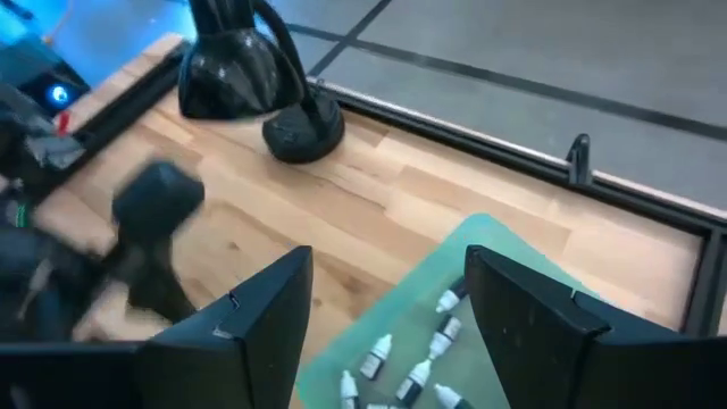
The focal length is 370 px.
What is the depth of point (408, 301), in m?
0.407
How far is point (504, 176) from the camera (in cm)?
48.7
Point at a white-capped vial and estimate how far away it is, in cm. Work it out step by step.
Pixel: (377, 356)
Endpoints: (365, 377), (389, 334)
Span in pixels = √((389 − 365)² + (377 − 334)²) = 49 px
True span ≈ 4.9 cm
Depth = focal length × true span ÷ span in pixels = 370 × 4.9 ÷ 49 = 37.0 cm
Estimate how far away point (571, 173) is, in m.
0.445
